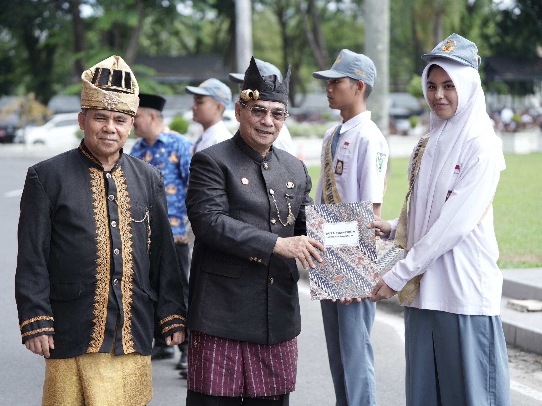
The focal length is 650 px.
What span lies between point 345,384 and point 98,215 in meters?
1.95

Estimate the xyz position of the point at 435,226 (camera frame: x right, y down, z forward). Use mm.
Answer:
(784, 111, 3139)

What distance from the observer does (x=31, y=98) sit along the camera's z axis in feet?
122

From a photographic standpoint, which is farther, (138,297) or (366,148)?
(366,148)

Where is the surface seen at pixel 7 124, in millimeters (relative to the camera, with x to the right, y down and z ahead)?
(-16141, -4842, 39883)

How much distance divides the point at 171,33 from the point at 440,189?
136 feet

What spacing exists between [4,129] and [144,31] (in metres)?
15.1

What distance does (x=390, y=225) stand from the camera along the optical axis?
12.1 ft

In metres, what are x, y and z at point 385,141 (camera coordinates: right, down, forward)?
(0.75, -0.40, 4.29)

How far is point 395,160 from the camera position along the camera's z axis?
78.0ft

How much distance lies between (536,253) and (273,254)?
6165mm

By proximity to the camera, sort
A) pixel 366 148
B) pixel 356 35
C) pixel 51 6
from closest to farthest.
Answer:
pixel 366 148
pixel 51 6
pixel 356 35

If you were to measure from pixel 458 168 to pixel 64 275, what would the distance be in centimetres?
193

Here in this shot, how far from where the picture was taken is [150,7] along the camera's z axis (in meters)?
34.0

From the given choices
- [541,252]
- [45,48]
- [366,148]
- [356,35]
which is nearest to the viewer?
[366,148]

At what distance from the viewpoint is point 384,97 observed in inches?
593

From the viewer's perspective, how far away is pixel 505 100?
66.7m

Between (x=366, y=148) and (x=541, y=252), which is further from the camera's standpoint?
(x=541, y=252)

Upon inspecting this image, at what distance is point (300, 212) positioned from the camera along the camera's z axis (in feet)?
11.2

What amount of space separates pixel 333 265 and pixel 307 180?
1.73 feet

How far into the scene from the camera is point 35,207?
9.60 ft

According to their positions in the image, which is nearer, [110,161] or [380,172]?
[110,161]

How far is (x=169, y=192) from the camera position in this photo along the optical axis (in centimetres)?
557
